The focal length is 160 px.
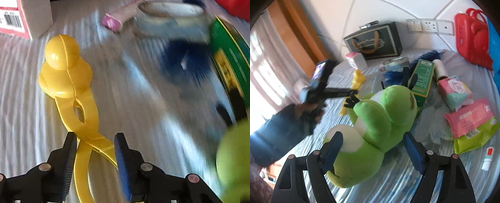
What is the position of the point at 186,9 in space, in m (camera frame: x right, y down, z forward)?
(0.097, -0.130, 0.192)

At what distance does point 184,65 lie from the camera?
6.94 inches

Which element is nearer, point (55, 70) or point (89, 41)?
point (55, 70)

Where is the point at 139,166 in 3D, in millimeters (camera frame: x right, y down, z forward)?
(9, 36, 83)

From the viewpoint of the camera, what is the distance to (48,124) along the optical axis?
0.441 feet

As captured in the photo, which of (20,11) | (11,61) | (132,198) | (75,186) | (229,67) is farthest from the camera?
(229,67)

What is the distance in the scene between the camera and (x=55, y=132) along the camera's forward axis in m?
0.13

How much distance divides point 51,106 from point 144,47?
0.14m

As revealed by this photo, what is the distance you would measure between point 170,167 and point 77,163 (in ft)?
0.28

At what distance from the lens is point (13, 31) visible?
0.531ft

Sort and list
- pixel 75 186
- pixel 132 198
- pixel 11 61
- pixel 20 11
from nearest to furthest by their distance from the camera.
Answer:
1. pixel 132 198
2. pixel 75 186
3. pixel 20 11
4. pixel 11 61

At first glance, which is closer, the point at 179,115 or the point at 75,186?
the point at 75,186

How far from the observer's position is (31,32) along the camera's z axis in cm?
16.2

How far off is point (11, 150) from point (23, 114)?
38 mm

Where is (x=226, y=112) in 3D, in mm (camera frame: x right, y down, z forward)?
(135, 15, 179)

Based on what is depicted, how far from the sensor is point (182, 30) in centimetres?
17.0

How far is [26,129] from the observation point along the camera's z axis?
0.13m

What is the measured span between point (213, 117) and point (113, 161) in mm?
129

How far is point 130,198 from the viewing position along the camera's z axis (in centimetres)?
6.7

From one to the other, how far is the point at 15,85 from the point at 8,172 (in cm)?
9.5

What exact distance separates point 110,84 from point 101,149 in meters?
0.07

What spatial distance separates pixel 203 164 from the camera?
143 millimetres

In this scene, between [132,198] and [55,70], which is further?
[55,70]
